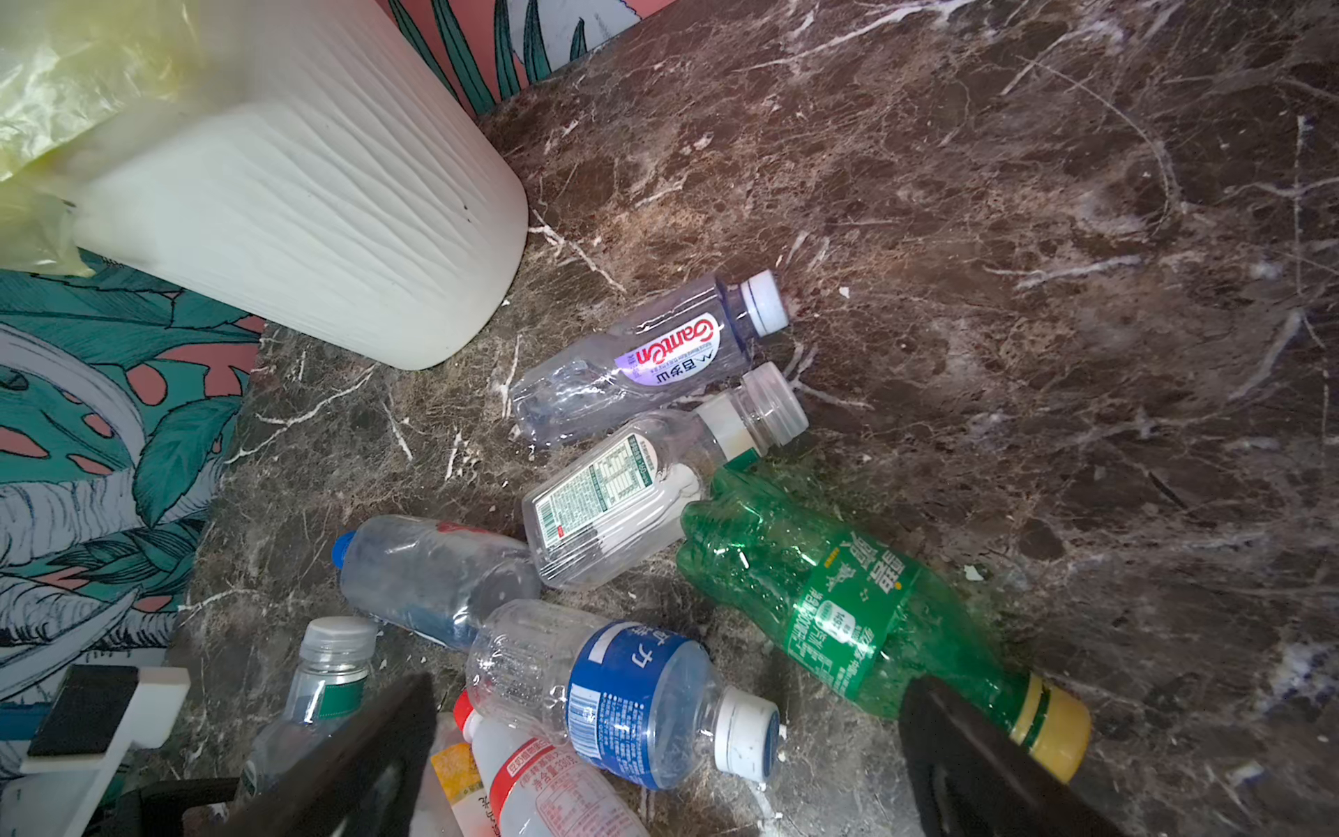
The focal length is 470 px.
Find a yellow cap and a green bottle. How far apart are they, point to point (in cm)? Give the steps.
Yellow cap: pixel (1053, 727), depth ≈ 15.8 cm
Green bottle: pixel (858, 612), depth ≈ 17.8 cm
Offset in the image plane ≈ 6.5 cm
Depth offset = 17.8 − 15.8 = 2.0 cm
Total distance = √(offset in the image plane² + depth offset²) = √(6.5² + 2.0²) = 6.8 cm
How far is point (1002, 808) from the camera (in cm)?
6.1
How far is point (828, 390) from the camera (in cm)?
26.9
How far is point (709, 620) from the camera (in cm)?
26.4
